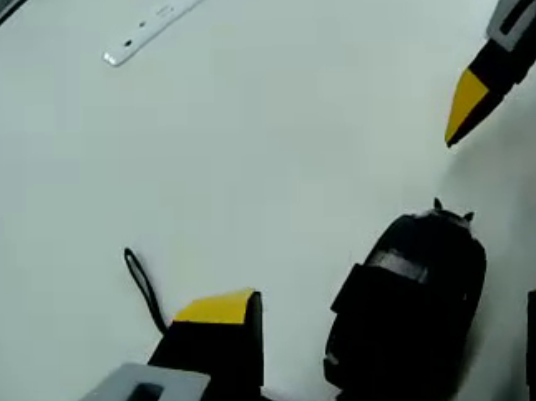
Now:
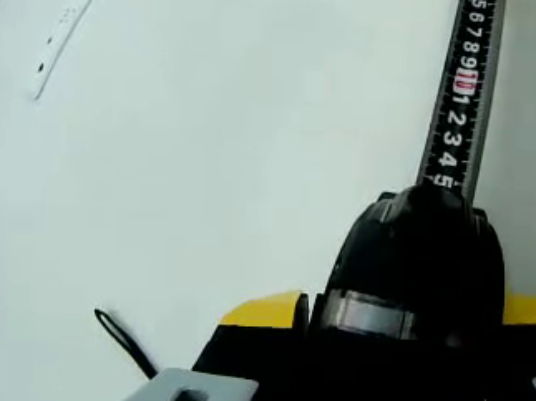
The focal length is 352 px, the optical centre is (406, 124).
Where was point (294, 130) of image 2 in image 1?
[348, 163]
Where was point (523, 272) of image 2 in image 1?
[498, 308]
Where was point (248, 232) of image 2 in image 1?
[289, 226]
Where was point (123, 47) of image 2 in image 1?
[213, 55]
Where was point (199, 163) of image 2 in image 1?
[263, 165]
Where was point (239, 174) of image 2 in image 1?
[295, 183]
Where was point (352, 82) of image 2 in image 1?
[401, 142]
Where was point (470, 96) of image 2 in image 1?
moved
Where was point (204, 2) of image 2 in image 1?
[294, 47]
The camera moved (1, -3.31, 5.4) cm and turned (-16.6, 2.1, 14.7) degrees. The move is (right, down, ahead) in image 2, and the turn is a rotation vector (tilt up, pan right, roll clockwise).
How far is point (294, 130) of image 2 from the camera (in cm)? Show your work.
Same point in image 1: (348, 163)
Lens distortion: small
Without the rotation = (348, 163) rotated by (16.6, -2.1, -14.7) degrees = (333, 77)
Disparity in y = 77 - 130 = -53 px
Pixels from centre = 77 - 124 = -47 px
Depth = (focal length × move down - pixels from centre × move ahead) / disparity = (352 × (-3.31) - (-47) × 5.4) / (-53) = (-1165.12 - (-253.8)) / (-53) = -911.32 / (-53) = 17.2 cm
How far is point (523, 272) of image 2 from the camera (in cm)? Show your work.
Same point in image 1: (498, 308)
Lens distortion: too large to triangulate
Depth by eye ≈ 14.6 cm
